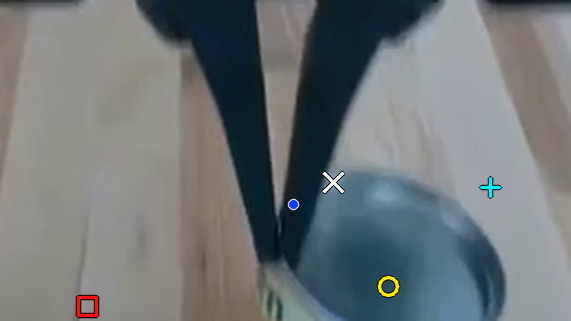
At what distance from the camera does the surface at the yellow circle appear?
roughly 21.1cm

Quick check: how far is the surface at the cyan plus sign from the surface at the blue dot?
roughly 19.6cm

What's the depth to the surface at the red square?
roughly 29.2cm

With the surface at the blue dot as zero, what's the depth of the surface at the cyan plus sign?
roughly 17.2cm

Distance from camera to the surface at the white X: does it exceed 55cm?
nope

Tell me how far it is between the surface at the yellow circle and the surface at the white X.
roughly 3.5cm

